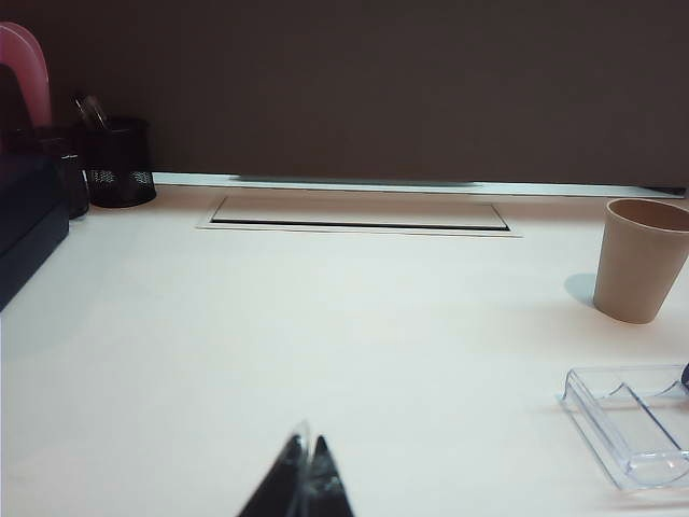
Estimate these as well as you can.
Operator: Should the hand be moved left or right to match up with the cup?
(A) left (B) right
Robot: B
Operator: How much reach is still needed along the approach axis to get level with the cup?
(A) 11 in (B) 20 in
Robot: A
